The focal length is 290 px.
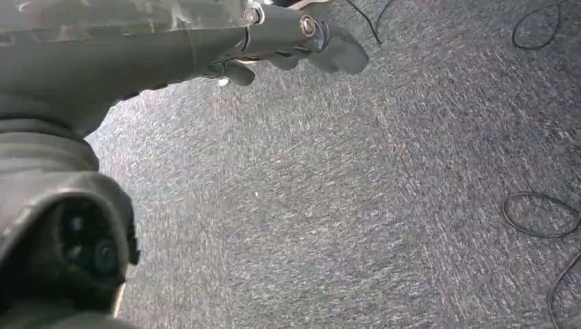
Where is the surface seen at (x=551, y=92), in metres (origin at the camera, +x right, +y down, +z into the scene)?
(0.430, -0.123, 0.486)

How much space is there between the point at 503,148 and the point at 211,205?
0.681 meters

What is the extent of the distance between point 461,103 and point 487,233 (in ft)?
0.797

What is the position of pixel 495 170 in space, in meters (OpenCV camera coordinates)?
(0.340, 0.008, 0.493)

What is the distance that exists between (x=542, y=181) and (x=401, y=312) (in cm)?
31.1

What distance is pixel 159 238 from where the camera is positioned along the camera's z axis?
882 millimetres

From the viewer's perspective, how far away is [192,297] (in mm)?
749

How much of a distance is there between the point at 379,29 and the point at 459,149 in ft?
1.165

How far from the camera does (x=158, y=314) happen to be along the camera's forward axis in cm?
79.1

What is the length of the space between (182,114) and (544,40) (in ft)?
3.104

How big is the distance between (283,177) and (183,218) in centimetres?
35.1

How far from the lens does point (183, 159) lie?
92.5 cm

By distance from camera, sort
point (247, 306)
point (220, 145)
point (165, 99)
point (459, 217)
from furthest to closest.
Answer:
1. point (165, 99)
2. point (220, 145)
3. point (247, 306)
4. point (459, 217)

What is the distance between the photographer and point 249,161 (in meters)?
0.783

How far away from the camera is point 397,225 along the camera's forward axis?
0.548m

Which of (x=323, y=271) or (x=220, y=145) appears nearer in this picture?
(x=323, y=271)

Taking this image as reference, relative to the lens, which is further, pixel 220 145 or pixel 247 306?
pixel 220 145

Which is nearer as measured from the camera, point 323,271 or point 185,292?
point 323,271

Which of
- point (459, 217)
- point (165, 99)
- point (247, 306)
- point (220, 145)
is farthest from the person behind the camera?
point (165, 99)

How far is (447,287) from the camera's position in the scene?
47.8 cm

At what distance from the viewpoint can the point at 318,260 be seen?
606mm

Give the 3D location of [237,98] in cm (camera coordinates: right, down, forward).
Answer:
(-17.2, -20.0, 87.4)

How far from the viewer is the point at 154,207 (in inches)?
36.83
